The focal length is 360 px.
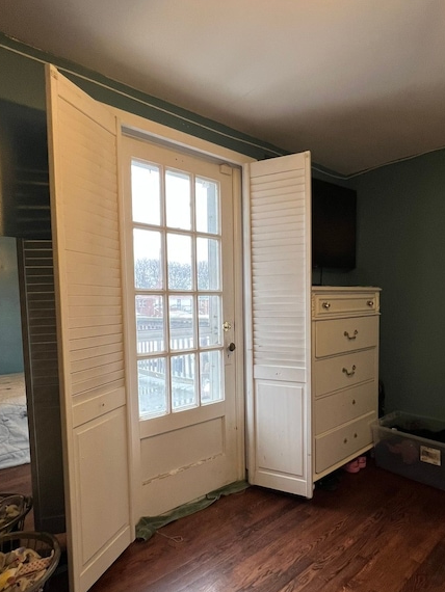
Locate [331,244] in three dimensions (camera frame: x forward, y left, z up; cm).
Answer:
(283, -87, 39)

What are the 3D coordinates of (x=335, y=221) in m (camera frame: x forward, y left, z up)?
(2.86, -0.90, 0.57)

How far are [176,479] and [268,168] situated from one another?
1.88 metres

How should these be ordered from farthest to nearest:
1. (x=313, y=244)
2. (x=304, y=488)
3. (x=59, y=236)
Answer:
(x=313, y=244)
(x=304, y=488)
(x=59, y=236)

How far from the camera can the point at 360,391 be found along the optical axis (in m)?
2.42

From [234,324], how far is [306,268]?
58cm

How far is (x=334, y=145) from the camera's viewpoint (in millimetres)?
2627

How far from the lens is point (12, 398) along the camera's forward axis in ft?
5.46

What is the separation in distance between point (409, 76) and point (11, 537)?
104 inches

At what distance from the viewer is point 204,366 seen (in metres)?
2.16

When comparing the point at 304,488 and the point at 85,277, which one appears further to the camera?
the point at 304,488

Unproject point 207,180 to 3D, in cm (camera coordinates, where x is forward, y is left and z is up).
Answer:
(222, 8, 67)

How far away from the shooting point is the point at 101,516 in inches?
60.3

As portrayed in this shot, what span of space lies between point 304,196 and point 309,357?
91 centimetres

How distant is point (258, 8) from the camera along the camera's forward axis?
4.71 feet

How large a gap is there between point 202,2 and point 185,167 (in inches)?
30.8

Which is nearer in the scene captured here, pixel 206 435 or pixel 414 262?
pixel 206 435

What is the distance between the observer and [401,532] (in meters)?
1.69

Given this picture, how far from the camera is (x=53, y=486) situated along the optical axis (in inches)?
66.8

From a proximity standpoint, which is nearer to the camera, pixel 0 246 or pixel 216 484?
pixel 0 246

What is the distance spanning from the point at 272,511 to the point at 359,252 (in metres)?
2.15

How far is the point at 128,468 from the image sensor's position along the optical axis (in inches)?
68.3

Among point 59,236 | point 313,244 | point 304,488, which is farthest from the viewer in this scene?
point 313,244
